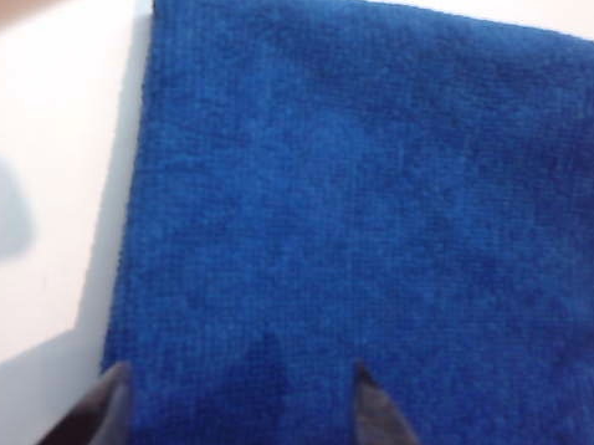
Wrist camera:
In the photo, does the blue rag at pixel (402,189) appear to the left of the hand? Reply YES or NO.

NO.

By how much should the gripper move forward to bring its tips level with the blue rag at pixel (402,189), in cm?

6.8

